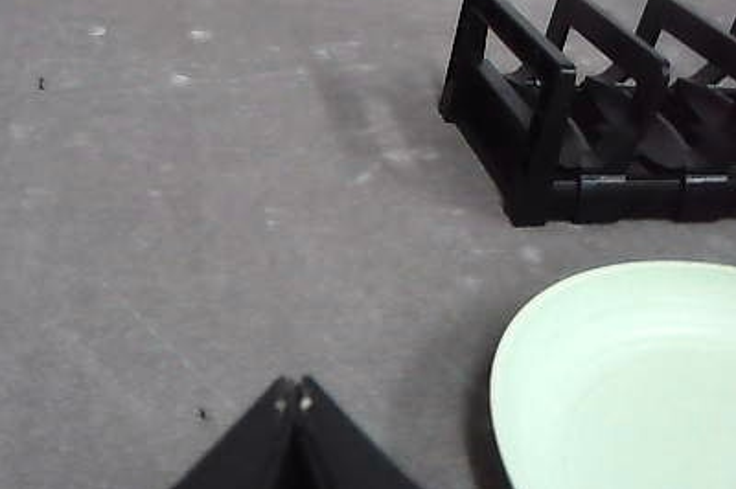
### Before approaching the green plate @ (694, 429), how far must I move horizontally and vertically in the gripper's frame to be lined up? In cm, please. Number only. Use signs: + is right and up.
+13.6, -9.2

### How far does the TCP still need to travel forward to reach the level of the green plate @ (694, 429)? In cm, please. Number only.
14.2

